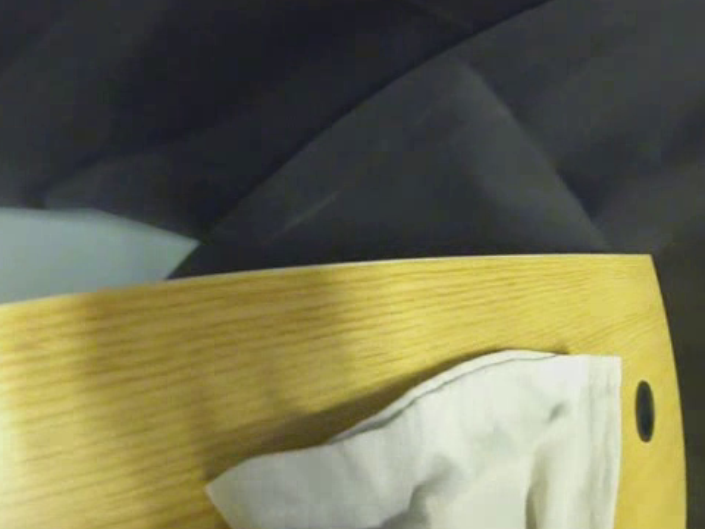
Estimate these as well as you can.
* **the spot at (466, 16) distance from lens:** 33.5 centimetres.
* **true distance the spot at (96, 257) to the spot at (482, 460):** 69.4 centimetres.
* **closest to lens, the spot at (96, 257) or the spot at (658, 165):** The spot at (658, 165).
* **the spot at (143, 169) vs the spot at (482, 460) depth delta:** 37.4 centimetres.
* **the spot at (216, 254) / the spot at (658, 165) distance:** 57.5 centimetres.
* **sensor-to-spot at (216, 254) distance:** 67.4 centimetres.
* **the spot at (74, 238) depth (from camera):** 66.2 centimetres.
